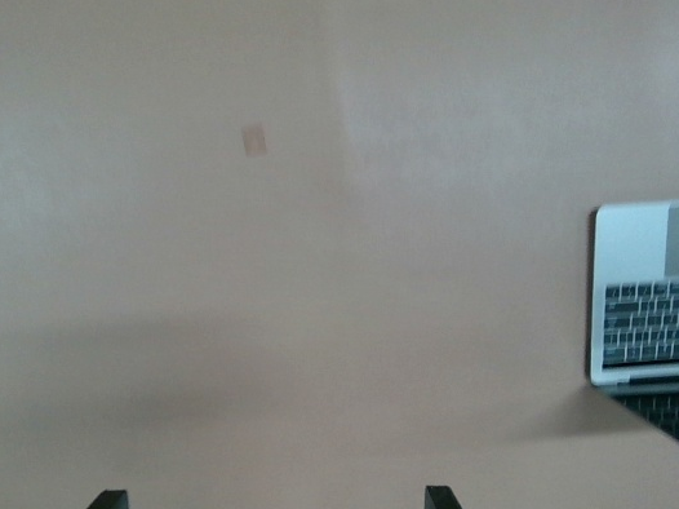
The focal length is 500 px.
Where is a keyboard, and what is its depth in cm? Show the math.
Position in the image: (661, 321)
Edge pixels: (659, 282), (663, 361)
Span in the image = sqrt((663 - 659)**2 + (361 - 282)**2) = 79 px
Actual span ~ 9.6 cm
Depth = focal length * actual span / span in the image = 500 * 9.6 / 79 = 60.8 cm
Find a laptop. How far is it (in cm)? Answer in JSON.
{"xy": [656, 264], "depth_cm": 57.3}
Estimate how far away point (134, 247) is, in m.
0.570
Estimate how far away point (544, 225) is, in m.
0.570
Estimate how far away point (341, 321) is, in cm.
58.8
